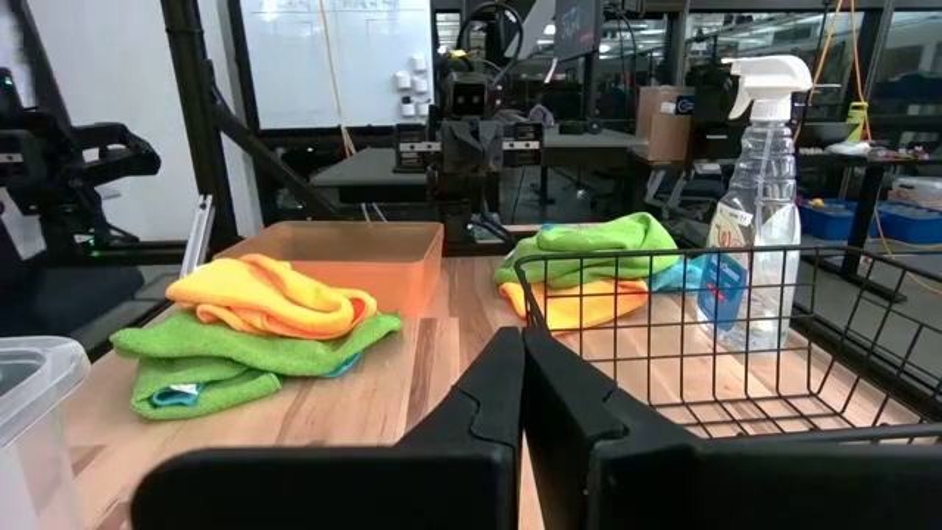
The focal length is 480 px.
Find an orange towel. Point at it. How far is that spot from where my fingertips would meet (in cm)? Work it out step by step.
Where the fingertips would meet: pixel (524, 348), depth ≈ 10.9 cm
Orange towel: pixel (246, 292), depth ≈ 45.4 cm
Forward = object depth - fingertip depth = 45.4 - 10.9 = 34.5 cm
Right of the fingertips ≈ -23.2 cm
Down from the fingertips ≈ 0.6 cm
Total distance = sqrt(forward^2 + right^2 + down^2) = sqrt(34.5^2 + (-23.2)^2 + 0.6^2) = 41.6 cm
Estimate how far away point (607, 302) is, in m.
0.551
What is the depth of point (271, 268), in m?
0.496
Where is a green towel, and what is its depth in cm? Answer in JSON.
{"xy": [633, 233], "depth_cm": 58.2}
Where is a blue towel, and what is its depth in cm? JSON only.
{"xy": [666, 280], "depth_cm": 59.8}
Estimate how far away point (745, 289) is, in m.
0.444
